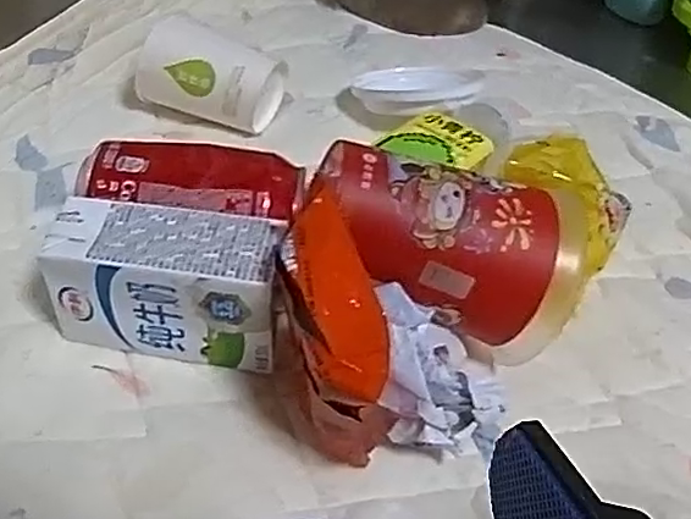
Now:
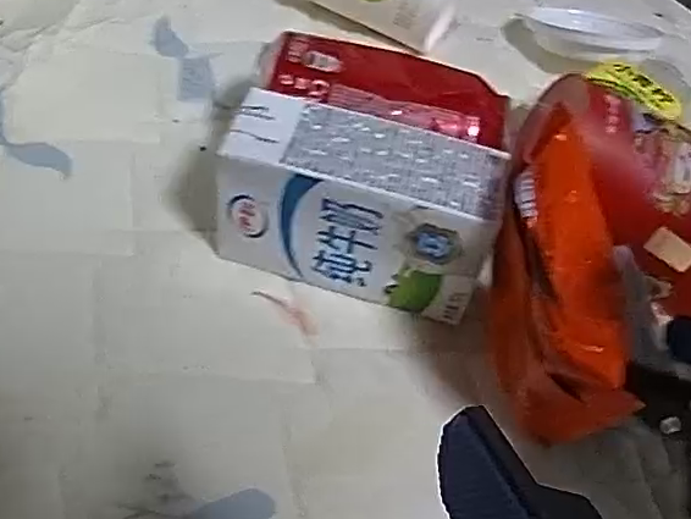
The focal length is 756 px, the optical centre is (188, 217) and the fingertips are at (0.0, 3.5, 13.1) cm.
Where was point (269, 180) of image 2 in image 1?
[82, 272]
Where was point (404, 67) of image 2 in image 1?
[203, 158]
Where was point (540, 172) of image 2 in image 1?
[299, 233]
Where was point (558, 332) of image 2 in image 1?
[324, 366]
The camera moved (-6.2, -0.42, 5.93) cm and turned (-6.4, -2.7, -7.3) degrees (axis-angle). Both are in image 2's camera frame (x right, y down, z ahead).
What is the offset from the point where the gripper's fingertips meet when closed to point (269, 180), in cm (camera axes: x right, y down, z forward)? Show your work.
In image 1: (82, 272)
Lens distortion: small
Corrected for the turn = (82, 272) rotated by (6.4, 2.7, 7.3) degrees = (117, 176)
Disparity in x = 117 - 269 = -152 px
Pixels from centre = 117 - 188 = -71 px
Depth = (focal length · move right - pixels from centre · move ahead) / disparity = (756 · (-6.2) - (-71) · 5.93) / (-152) = (-4687.2 - (-421.03)) / (-152) = -4266.17 / (-152) = 28.1 cm
Right of the camera = (x - centre x) · depth / focal length = (269 - 188) · 28.1 / 756 = 3.0 cm
Down from the camera = (y - centre y) · depth / focal length = (180 - 217) · 28.1 / 756 = -1.4 cm
Offset = (right, down, depth) - fingertips = (3.0, -1.4, 28.1) - (0.0, 3.5, 13.1) = (3.0, -4.9, 15.0) cm
Is that point where the fingertips would close? no
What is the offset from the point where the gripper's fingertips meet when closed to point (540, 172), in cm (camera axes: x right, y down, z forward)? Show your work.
In image 1: (299, 233)
Lens distortion: too large to triangulate
Depth by eye ≈ 23.6 cm
Right of the camera ≈ 11.9 cm
Down from the camera ≈ -1.5 cm
Offset = (right, down, depth) - fingertips = (11.9, -1.5, 23.6) - (0.0, 3.5, 13.1) = (11.9, -5.0, 10.5) cm
Is that point where the fingertips would close? no
